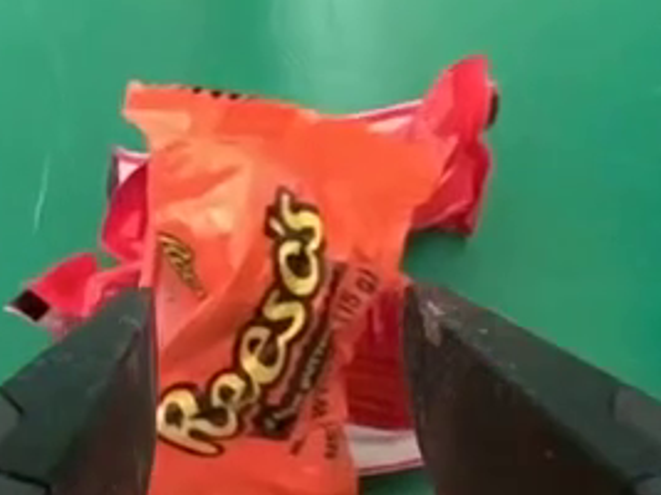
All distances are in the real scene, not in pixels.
distance between the spot at (481, 268) and the spot at (40, 127): 107 mm
the spot at (40, 127) range from camera: 187 mm
the spot at (585, 246)-the spot at (370, 199) closer to camera: the spot at (370, 199)
deeper of the spot at (179, 23) and the spot at (481, 268): the spot at (179, 23)
the spot at (568, 486) distance to camera: 71 mm
real distance the spot at (16, 248) to the spot at (370, 199): 86 mm
distance camera to the spot at (16, 248): 169 mm
